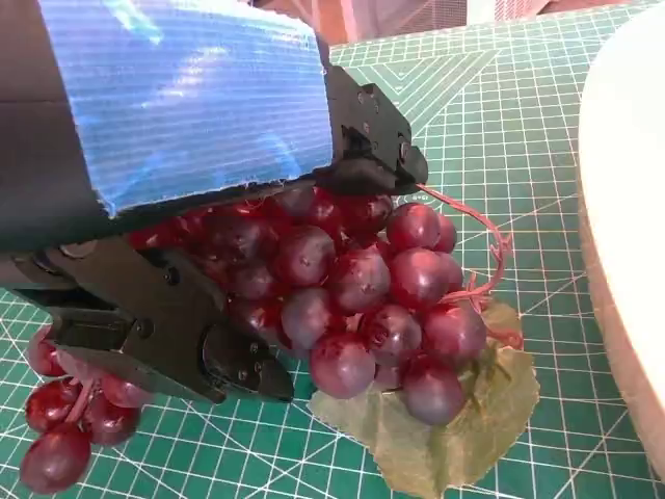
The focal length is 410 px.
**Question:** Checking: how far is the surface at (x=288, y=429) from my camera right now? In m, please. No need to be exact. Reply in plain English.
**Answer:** 0.13 m, roughly.

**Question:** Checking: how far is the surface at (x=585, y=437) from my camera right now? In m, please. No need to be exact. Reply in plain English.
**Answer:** 0.11 m, roughly.

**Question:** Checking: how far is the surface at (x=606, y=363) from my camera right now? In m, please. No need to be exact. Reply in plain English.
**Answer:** 0.12 m, roughly.

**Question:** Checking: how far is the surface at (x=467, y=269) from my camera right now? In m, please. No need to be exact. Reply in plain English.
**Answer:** 0.16 m, roughly.

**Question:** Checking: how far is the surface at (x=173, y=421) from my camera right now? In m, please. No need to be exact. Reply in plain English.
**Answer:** 0.14 m, roughly.

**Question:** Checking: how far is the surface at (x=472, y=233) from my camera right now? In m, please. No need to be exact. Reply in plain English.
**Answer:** 0.17 m, roughly.

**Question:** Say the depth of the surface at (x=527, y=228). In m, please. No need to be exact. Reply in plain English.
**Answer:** 0.16 m or so.

